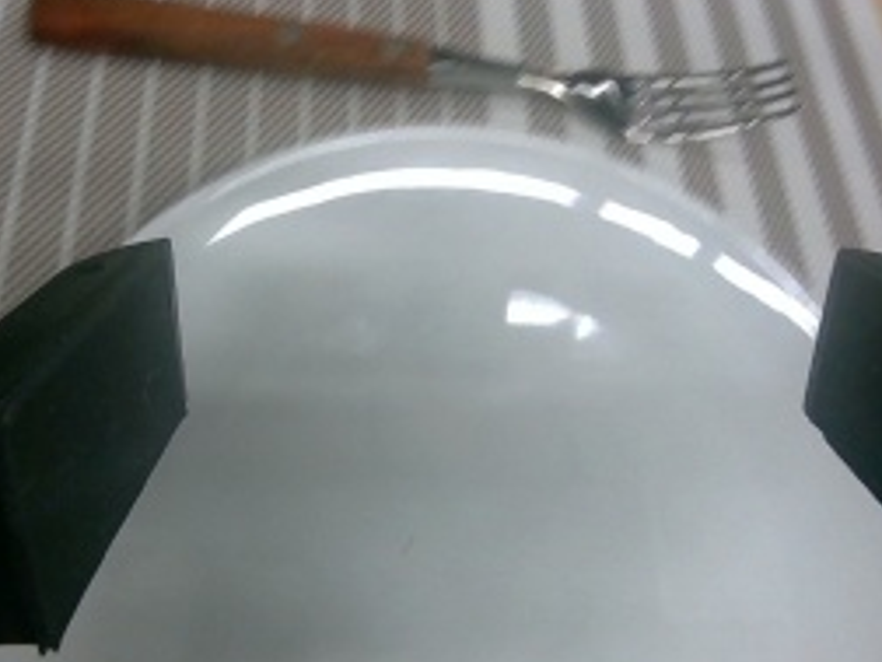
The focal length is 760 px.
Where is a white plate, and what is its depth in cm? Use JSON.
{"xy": [502, 478], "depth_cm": 16.6}
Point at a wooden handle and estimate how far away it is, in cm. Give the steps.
Location: (89, 22)
Endpoints: (33, 12), (425, 66)
Size in pixels = √((425 - 33)² + (66 - 12)²) = 396 px
Real size ≈ 9.9 cm
Distance = focal length · real size / size in pixels = 760 · 9.9 / 396 = 19.0 cm
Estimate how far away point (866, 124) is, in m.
0.241
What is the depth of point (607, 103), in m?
0.220
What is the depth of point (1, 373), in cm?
6.6
